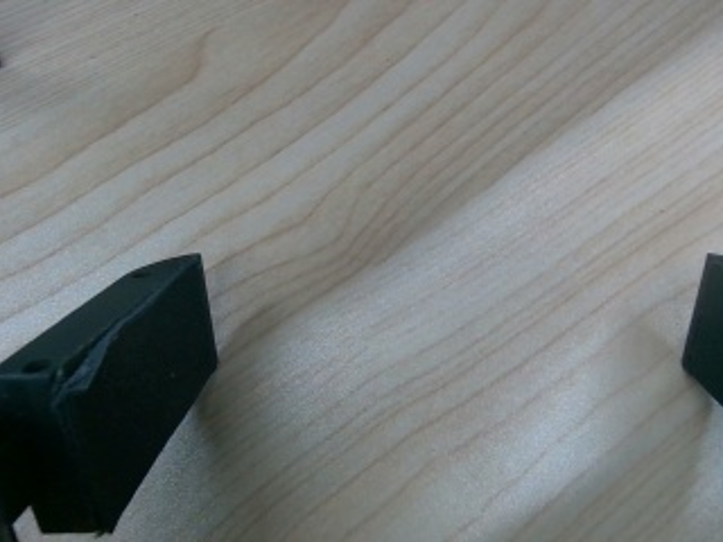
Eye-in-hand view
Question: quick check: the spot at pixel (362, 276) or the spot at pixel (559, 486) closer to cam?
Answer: spot at pixel (559, 486)

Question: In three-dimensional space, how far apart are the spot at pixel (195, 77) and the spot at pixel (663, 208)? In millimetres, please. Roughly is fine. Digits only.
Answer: 127

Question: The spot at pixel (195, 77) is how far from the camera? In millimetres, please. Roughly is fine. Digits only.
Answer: 138

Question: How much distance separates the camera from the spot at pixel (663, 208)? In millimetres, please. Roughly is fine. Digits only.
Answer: 113

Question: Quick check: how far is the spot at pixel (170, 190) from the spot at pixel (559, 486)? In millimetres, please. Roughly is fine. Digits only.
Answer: 109

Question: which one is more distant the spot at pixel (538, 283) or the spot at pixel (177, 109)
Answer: spot at pixel (177, 109)

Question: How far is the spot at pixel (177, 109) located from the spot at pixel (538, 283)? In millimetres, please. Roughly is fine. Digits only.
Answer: 102

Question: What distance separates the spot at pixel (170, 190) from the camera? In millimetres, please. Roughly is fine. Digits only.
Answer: 124

